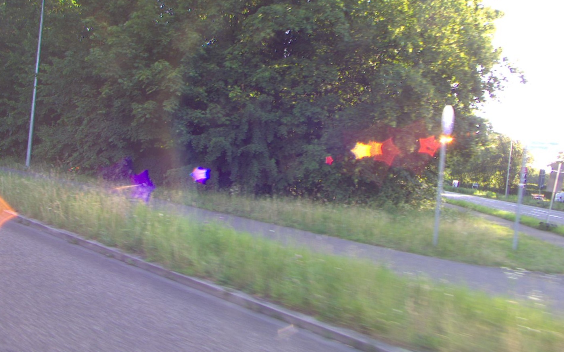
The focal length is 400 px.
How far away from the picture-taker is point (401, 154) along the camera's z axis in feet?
42.8

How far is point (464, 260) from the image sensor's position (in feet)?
25.5

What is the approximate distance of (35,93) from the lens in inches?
691

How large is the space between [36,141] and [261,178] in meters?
12.9

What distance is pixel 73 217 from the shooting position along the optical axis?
698cm

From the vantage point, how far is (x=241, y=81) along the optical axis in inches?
589

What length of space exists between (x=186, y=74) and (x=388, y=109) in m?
7.29

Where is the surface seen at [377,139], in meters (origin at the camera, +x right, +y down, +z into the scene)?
(3.25, -1.21, 13.76)

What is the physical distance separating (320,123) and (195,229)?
9.94 metres

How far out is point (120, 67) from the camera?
15584 mm

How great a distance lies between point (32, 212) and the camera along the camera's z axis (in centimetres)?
748

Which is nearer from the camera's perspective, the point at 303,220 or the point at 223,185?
the point at 303,220

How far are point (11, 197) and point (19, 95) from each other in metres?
16.0

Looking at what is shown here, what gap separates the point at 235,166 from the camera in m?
14.4

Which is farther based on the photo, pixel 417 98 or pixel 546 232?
pixel 546 232

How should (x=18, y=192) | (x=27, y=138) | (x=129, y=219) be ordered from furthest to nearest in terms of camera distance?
(x=27, y=138), (x=18, y=192), (x=129, y=219)

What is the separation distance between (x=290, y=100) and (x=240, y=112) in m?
2.05

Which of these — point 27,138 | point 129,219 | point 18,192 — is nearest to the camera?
point 129,219

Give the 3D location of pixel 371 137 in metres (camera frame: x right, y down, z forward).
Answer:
(3.12, -1.29, 13.97)

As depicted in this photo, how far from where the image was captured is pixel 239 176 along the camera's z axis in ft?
48.8

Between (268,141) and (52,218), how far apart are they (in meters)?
8.37

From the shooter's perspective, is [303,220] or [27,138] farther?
[27,138]

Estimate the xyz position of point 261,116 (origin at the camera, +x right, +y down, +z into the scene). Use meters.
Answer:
(-0.71, -1.99, 13.63)
